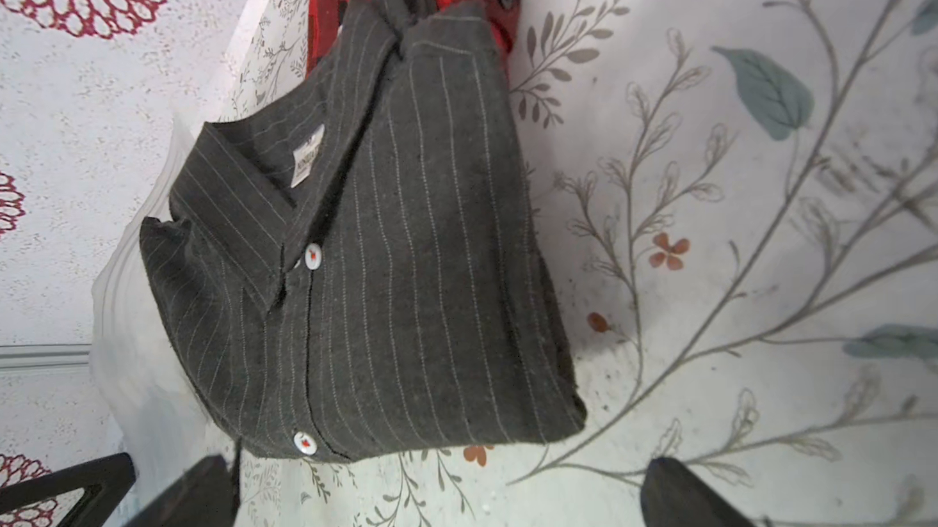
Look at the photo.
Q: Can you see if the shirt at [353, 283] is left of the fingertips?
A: Yes
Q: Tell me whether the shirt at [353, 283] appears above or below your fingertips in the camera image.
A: Above
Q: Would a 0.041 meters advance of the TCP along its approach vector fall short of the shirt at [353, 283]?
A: Yes
